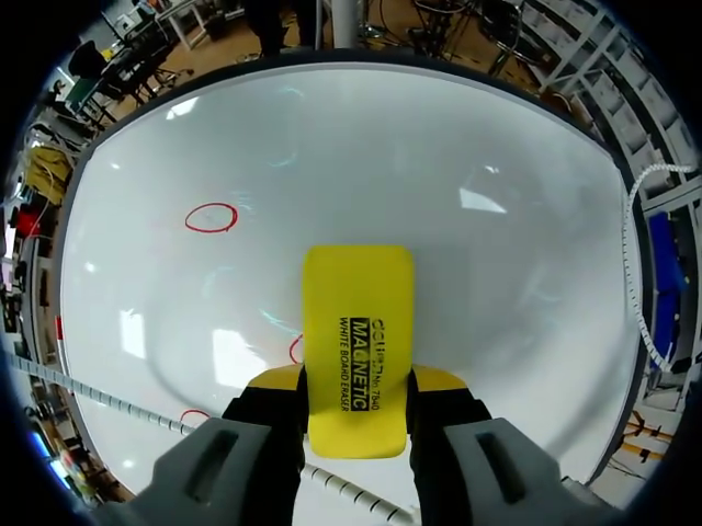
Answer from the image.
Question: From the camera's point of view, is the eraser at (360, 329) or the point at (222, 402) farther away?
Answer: the point at (222, 402)

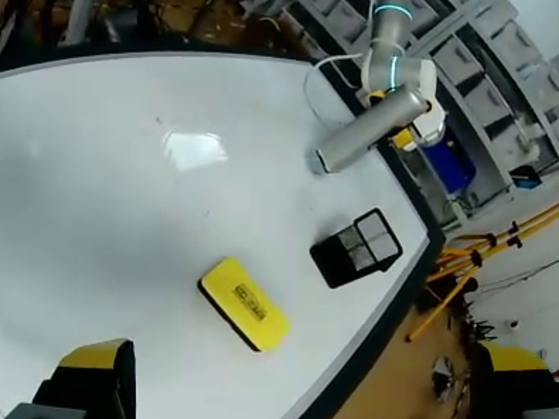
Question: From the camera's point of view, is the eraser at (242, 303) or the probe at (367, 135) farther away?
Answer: the probe

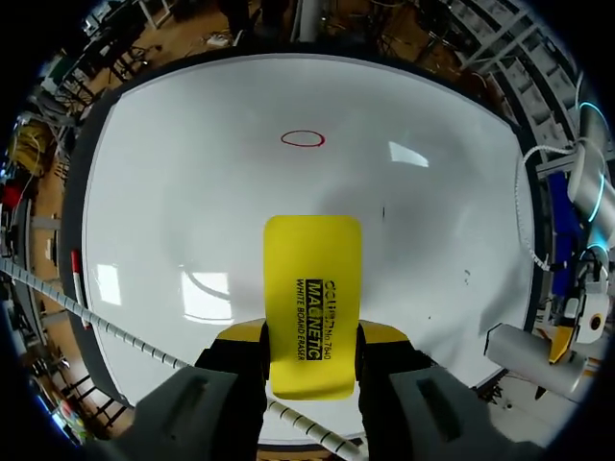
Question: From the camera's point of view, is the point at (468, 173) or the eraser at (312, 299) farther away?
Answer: the point at (468, 173)

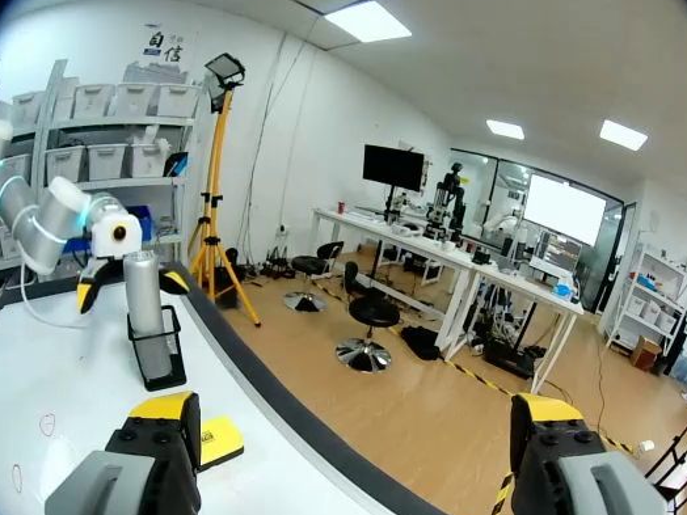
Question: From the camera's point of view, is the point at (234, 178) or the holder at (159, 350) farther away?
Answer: the point at (234, 178)

